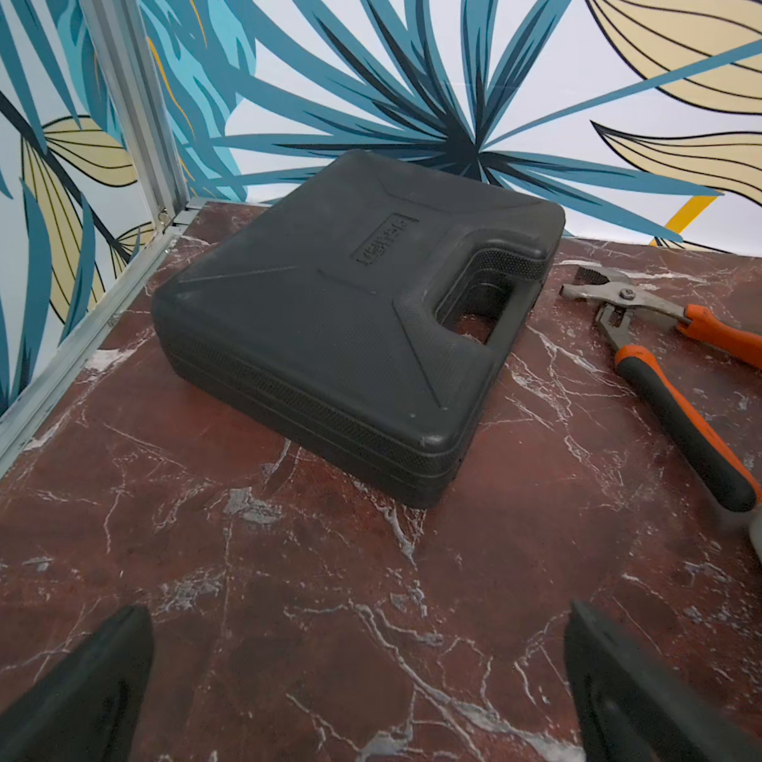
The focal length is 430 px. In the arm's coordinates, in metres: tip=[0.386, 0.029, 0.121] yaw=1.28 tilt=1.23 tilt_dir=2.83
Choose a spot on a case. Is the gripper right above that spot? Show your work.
Case: at (326, 318)
Where the gripper would land: (339, 709)
Gap right in the image ≈ -0.012 m
Gap up in the image ≈ 0.149 m
Image right, in the arm's axes = (cos(yaw), sin(yaw)) = (cos(1.28), sin(1.28)) = (0.287, 0.958)
Image up, in the arm's axes = (-sin(yaw), cos(yaw)) = (-0.958, 0.287)
Move = gap right × image right + gap up × image up = -0.012 × (0.287, 0.958) + 0.149 × (-0.958, 0.287) = (-0.146, 0.031) m
Target = tip + move = (0.386, 0.029) + (-0.146, 0.031) = (0.240, 0.060) m
Length of the move = √((-0.146)² + 0.031²) = 0.149 m
Lined up (within 0.02 m)? 0.149 ≥ 0.02, so no
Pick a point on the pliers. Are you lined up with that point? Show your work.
Pliers: at (682, 417)
Where the gripper would land: (339, 709)
Gap right in the image ≈ 0.195 m
Gap up in the image ≈ 0.126 m
Image right, in the arm's axes = (cos(yaw), sin(yaw)) = (cos(1.28), sin(1.28)) = (0.287, 0.958)
Image up, in the arm's axes = (-sin(yaw), cos(yaw)) = (-0.958, 0.287)
Move = gap right × image right + gap up × image up = 0.195 × (0.287, 0.958) + 0.126 × (-0.958, 0.287) = (-0.065, 0.223) m
Target = tip + move = (0.386, 0.029) + (-0.065, 0.223) = (0.321, 0.252) m
Length of the move = √((-0.065)² + 0.223²) = 0.232 m
Lined up (within 0.02 m)? 0.232 ≥ 0.02, so no
